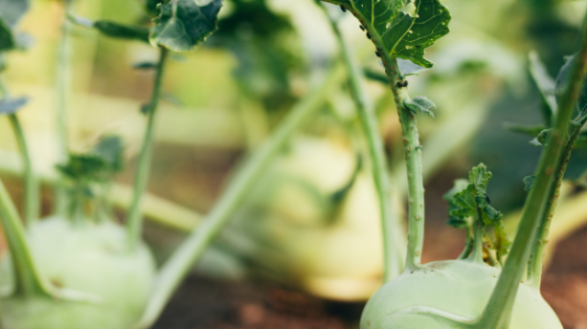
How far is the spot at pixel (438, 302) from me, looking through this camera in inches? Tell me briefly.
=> I'd estimate 11.8 inches.
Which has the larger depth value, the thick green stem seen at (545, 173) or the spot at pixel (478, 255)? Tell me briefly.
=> The spot at pixel (478, 255), by depth.
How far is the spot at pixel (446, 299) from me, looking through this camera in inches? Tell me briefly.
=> The spot at pixel (446, 299) sits about 11.8 inches away.
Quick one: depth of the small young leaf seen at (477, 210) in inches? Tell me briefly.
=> That's 12.4 inches.
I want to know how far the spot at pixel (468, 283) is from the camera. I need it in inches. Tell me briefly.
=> Close to 12.0 inches.
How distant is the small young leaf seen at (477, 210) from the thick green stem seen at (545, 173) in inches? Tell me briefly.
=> Estimated: 2.2 inches.
